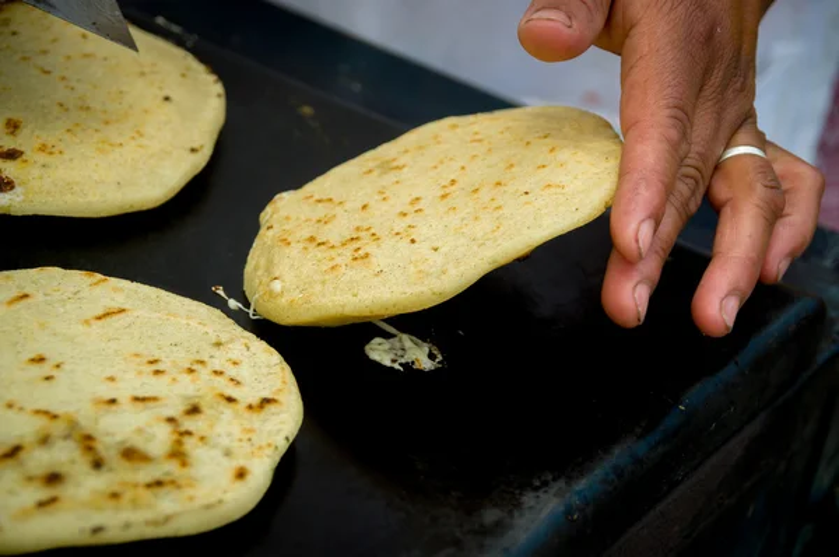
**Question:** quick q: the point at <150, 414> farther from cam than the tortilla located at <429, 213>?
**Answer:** No

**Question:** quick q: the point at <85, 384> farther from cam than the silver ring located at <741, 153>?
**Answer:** No

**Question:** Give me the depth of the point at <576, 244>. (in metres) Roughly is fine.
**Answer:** About 0.58 m.

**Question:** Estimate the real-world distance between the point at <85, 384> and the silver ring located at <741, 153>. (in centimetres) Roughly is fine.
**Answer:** Close to 28 cm.

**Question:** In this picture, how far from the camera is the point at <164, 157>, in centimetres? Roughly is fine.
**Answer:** It's roughly 57 cm from the lens.

